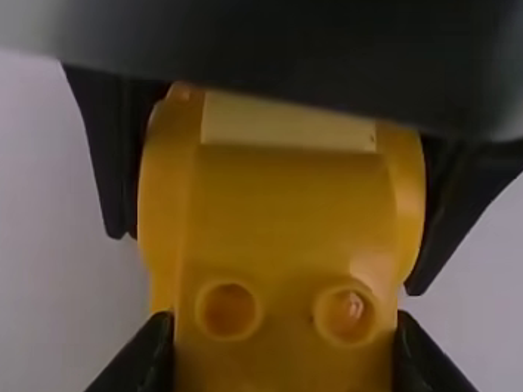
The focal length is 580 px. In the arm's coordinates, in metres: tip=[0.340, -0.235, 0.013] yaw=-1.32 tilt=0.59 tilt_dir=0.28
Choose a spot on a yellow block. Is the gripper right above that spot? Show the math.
Yellow block: pixel (279, 237)
Where the gripper would land: (271, 345)
Offset right in the picture ≈ 0.002 m
Offset up in the picture ≈ 0.018 m
Picture right, in the arm's axes = (cos(yaw), sin(yaw)) = (cos(-1.32), sin(-1.32)) = (0.248, -0.969)
Picture up, in the arm's axes = (-sin(yaw), cos(yaw)) = (0.969, 0.248)
Move = offset right · picture right + offset up · picture up = 0.002 · (0.248, -0.969) + 0.018 · (0.969, 0.248) = (0.018, 0.003) m
Goal = tip + move = (0.340, -0.235) + (0.018, 0.003) = (0.358, -0.232) m
Length of the move = √(0.018² + 0.003²) = 0.018 m
Lined up (within 0.02 m)? 0.018 < 0.02, so yes
